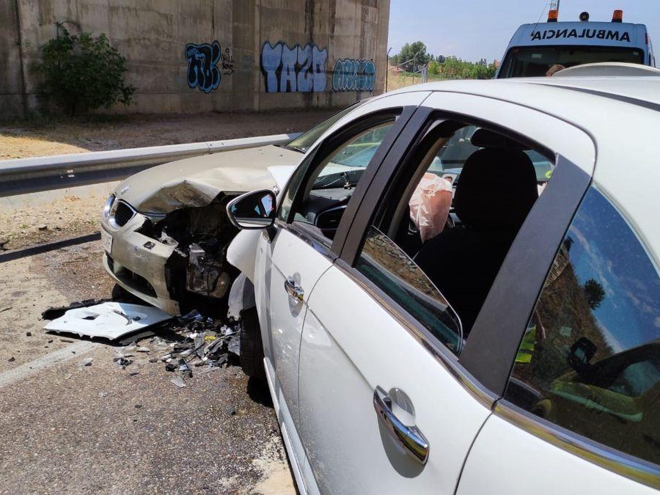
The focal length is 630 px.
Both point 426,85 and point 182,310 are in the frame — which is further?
point 182,310

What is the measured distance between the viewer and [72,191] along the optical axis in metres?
8.31

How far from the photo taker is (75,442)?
3.32m

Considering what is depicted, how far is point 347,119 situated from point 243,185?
2.12m

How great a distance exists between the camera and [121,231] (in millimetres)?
4749

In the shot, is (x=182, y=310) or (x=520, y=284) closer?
(x=520, y=284)

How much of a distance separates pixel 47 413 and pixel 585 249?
127 inches

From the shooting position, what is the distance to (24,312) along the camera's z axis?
4901 millimetres

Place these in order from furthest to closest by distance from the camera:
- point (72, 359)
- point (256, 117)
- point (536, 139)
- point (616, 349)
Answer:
1. point (256, 117)
2. point (72, 359)
3. point (536, 139)
4. point (616, 349)

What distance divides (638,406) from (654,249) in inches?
11.4

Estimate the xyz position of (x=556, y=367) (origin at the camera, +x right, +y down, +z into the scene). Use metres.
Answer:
(0.48, 0.25, 1.32)

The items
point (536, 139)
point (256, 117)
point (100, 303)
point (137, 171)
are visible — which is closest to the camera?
point (536, 139)

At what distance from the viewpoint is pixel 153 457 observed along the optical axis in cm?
322

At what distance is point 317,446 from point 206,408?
1.60 metres

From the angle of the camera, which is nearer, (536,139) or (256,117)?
(536,139)

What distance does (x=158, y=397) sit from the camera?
3798 mm

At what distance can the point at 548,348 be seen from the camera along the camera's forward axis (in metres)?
1.35

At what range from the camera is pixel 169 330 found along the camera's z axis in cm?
470

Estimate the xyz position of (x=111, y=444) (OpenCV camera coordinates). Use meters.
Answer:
(-1.14, 1.03, 3.32)

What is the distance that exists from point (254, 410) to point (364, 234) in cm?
187

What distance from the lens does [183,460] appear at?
126 inches

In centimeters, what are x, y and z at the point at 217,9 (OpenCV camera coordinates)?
(-366, -774, 2063)

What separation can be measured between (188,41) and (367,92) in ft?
41.2
